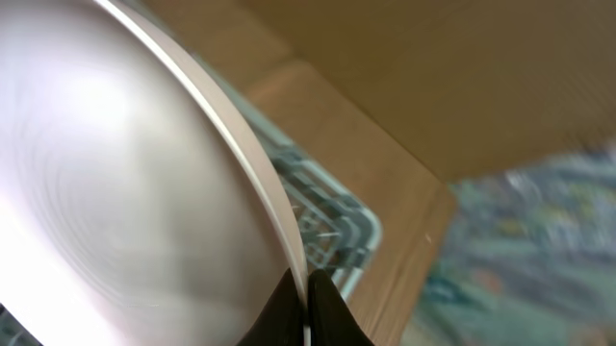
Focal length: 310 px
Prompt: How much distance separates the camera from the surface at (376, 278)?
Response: 494 mm

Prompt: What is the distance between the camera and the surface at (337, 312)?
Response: 66 mm

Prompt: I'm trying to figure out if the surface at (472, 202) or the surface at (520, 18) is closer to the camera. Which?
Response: the surface at (520, 18)

